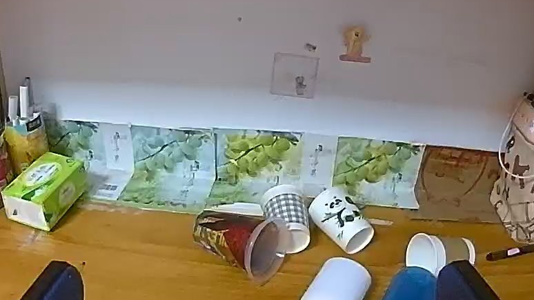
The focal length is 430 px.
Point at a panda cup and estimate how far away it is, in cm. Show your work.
Location: (339, 220)
Endpoints: (317, 196), (366, 245)
Span in pixels = sqrt((366 - 317)^2 + (245 - 196)^2) = 69 px
True span ≈ 10.2 cm
Distance = focal length * true span / span in pixels = 430 * 10.2 / 69 = 63.6 cm
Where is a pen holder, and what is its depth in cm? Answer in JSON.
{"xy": [25, 141], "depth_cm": 65.5}
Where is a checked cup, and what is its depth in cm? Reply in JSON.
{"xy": [285, 216], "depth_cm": 57.9}
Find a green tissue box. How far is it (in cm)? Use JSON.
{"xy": [45, 190], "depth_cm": 58.7}
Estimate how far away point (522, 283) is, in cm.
51.3
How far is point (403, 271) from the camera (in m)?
0.483
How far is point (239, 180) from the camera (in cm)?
75.2
